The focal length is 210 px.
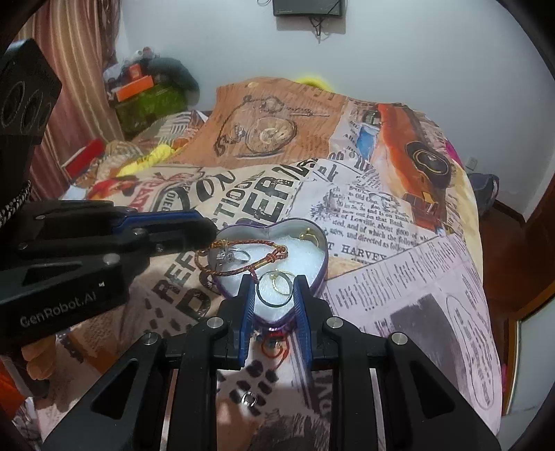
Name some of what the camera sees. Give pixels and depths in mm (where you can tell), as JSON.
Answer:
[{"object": "grey ring", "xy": [274, 293]}, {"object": "red-gold braided bracelet", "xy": [243, 245]}, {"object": "purple heart-shaped tin", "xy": [321, 264], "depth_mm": 163}, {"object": "bedcover", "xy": [399, 278], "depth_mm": 175}, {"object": "small silver ring", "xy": [249, 398]}]

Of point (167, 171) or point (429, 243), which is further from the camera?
point (167, 171)

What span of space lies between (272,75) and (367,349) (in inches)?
59.10

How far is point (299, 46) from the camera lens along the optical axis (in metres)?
0.924

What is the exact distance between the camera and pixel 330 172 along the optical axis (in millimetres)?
339

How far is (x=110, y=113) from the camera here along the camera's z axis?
1.179 m

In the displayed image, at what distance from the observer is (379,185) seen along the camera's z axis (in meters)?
0.334

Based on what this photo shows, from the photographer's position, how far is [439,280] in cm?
16.3

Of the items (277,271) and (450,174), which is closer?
(277,271)

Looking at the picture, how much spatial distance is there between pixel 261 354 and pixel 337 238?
13.4 centimetres

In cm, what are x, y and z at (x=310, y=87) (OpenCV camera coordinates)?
(14.2, -49.5, 62.2)

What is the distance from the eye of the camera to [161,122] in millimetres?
959

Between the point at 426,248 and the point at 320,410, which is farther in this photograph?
the point at 426,248

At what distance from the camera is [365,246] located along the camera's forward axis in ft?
0.665

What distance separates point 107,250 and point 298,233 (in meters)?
0.152

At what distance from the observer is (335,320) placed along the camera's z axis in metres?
0.077

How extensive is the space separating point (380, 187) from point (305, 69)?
3.774 feet

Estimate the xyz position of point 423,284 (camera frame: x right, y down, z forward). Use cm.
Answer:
(14.8, 5.3, 16.4)
